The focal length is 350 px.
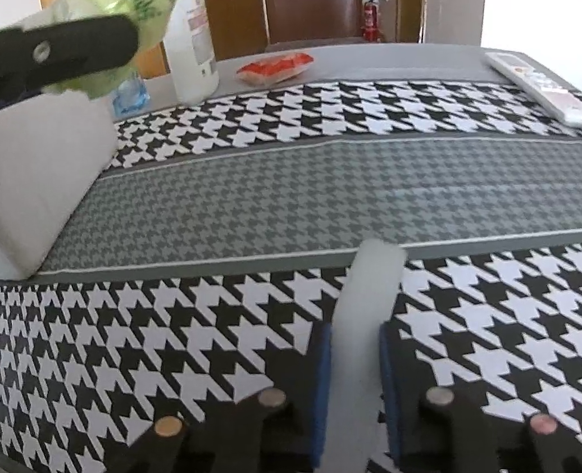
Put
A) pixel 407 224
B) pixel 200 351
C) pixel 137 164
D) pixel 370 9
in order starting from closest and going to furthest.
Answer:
pixel 200 351 → pixel 407 224 → pixel 137 164 → pixel 370 9

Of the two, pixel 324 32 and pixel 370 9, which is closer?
pixel 370 9

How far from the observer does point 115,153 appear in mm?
306

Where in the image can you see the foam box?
(17,186)

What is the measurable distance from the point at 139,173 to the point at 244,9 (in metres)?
2.865

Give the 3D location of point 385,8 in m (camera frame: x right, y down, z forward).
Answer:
(0.783, -2.149, 2.627)

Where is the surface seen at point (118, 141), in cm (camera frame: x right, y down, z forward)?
(-17.7, -9.3, 30.7)

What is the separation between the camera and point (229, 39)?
2119 mm

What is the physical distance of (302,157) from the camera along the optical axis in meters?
0.237

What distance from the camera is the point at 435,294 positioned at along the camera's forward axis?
14.3 cm

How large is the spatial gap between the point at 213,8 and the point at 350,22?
2018mm

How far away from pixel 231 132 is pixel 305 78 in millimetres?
128

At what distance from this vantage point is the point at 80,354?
0.151 meters

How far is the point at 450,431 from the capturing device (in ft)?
0.191

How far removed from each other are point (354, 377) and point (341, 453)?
0.090ft

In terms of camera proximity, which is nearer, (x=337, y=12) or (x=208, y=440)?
(x=208, y=440)

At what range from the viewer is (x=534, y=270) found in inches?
5.48

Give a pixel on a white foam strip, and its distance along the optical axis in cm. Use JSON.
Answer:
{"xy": [368, 321], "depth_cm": 12.6}

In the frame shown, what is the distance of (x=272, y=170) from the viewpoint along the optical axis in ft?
0.758
